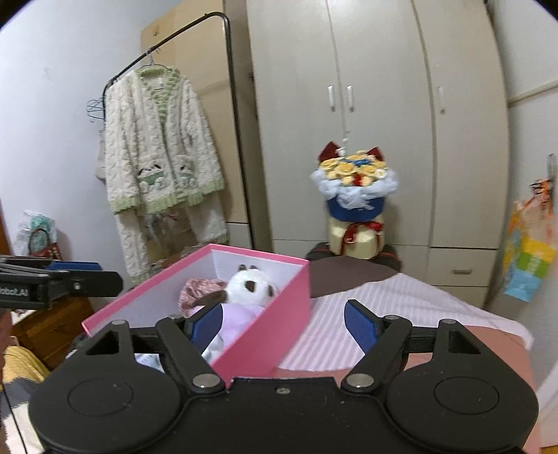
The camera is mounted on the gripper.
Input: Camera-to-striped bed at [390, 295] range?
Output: 17.9 inches
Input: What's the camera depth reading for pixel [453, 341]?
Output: 2.9 inches
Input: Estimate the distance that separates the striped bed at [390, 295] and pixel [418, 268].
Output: 27.0 inches
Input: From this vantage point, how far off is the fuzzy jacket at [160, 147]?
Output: 37.3 inches
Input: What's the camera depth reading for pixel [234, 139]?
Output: 46.5 inches
